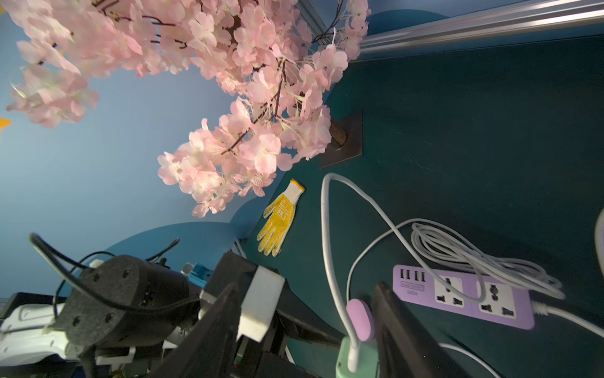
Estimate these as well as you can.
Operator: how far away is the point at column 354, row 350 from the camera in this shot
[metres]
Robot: Approximately 0.151m.
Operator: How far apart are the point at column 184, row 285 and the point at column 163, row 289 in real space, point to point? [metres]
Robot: Approximately 0.017m.
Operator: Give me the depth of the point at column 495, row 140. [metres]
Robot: Approximately 0.353m.
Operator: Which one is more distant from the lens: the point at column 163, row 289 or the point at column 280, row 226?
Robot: The point at column 280, row 226.
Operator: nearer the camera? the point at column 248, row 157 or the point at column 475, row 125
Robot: The point at column 248, row 157.
